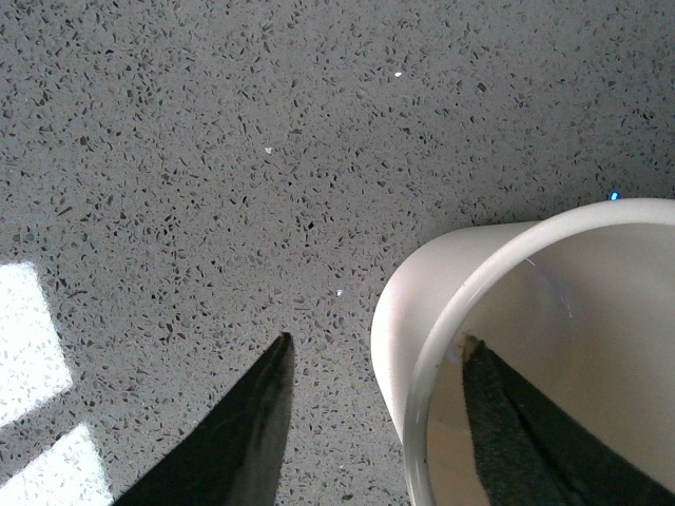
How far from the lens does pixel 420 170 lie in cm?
16.3

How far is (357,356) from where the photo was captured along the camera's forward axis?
0.541 ft

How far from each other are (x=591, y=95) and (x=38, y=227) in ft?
0.717

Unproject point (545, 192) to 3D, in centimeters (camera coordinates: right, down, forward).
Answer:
(8.3, -2.7, 16.7)

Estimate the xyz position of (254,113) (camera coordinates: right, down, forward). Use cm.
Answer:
(-3.1, -5.5, 15.7)

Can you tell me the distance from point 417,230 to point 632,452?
97mm

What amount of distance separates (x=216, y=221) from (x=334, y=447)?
99mm

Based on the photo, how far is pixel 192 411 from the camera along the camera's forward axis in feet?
0.529

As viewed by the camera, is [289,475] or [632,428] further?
[289,475]

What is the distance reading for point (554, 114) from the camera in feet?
0.543

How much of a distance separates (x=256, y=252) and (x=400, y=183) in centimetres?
6.1

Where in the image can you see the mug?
(422,307)

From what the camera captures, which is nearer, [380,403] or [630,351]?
[630,351]

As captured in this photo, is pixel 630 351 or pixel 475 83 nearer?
pixel 630 351

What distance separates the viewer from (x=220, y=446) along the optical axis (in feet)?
0.213

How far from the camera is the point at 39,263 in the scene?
155mm

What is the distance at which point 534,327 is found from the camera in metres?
0.163

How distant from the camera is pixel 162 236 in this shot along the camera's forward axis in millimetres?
157
